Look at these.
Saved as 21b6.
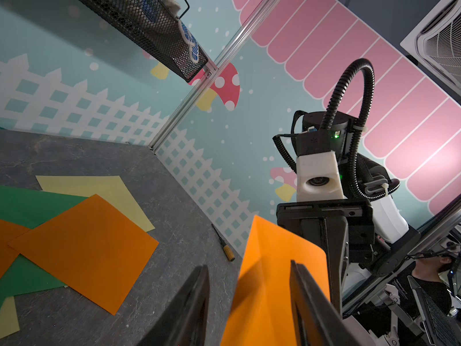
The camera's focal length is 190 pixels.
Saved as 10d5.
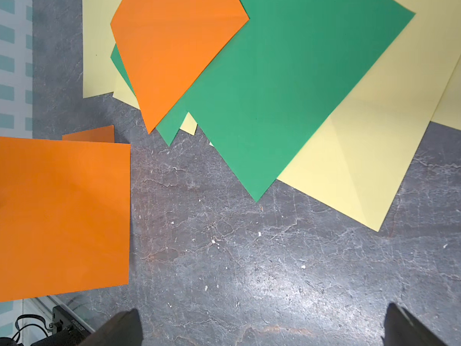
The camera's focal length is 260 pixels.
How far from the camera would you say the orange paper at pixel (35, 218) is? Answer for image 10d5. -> Approx. 36.2cm.
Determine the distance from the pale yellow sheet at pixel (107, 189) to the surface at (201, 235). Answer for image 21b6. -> Approx. 31.4cm.
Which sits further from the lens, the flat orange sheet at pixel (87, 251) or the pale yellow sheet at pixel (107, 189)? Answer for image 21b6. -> The pale yellow sheet.
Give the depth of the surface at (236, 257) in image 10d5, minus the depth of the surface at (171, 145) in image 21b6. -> -66.2cm.
